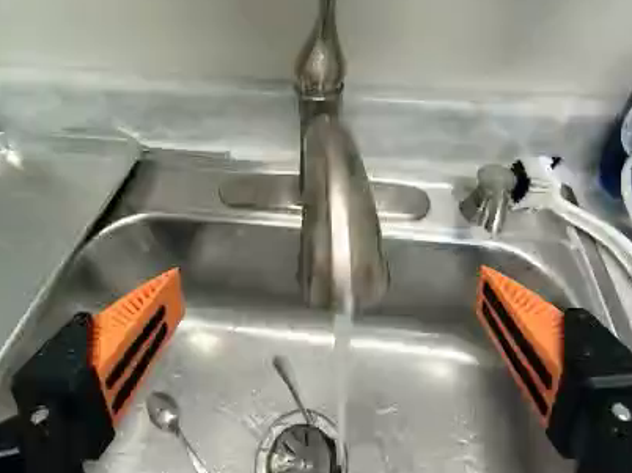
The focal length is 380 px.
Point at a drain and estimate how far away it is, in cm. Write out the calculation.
Position in the image: (301, 470)
Edge pixels: (257, 466), (345, 466)
Apparent size = 345 − 257 = 88 px
Physical size ≈ 10.9 cm
Depth = focal length × physical size ÷ apparent size = 380 × 10.9 ÷ 88 = 47.1 cm
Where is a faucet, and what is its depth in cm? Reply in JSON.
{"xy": [341, 263], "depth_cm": 19.8}
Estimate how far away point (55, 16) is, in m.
0.440
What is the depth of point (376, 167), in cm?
49.6
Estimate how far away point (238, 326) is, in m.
0.556
